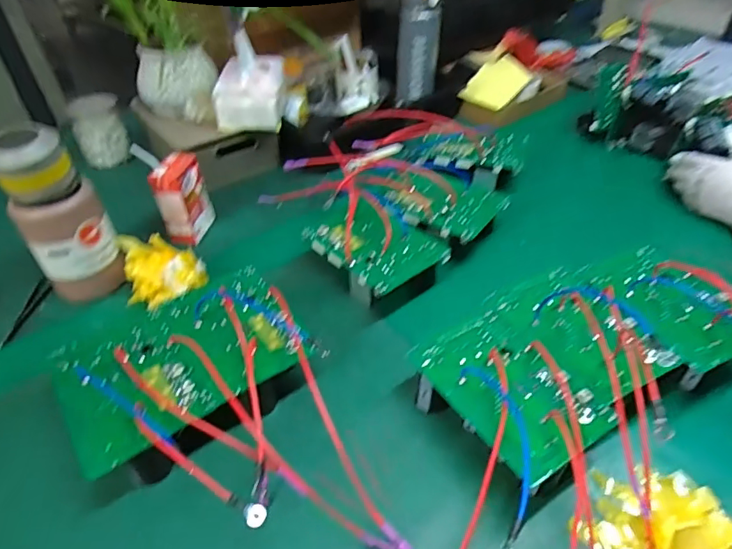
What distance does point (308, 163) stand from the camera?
651mm

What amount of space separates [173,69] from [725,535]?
0.87 m

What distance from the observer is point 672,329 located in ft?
1.54

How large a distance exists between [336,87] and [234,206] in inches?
15.08

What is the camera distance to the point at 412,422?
1.516ft

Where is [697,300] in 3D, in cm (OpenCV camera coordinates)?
(33.8, 2.6, 49.4)

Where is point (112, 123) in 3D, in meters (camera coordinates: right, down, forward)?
(-0.444, -0.265, 0.850)

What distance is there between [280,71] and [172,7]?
7.11 inches

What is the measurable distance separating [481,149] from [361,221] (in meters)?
0.26

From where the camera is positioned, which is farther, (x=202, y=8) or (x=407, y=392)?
(x=202, y=8)

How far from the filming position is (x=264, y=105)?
2.411 feet

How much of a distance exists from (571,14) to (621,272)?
1135 mm

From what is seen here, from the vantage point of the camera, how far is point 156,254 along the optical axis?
603 millimetres

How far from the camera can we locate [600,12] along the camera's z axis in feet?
4.24

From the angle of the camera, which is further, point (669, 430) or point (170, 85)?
point (170, 85)

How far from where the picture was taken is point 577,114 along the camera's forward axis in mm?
873

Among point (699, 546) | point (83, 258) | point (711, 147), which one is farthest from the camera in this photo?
point (711, 147)

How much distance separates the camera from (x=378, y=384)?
0.50 meters

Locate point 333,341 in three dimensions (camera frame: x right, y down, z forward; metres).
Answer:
(-0.036, 0.074, 0.538)

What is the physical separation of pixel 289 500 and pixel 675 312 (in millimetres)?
413

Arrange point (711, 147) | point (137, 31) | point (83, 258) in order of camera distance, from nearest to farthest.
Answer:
point (83, 258) → point (711, 147) → point (137, 31)

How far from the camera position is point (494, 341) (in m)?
0.47

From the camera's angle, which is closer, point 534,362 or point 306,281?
point 534,362
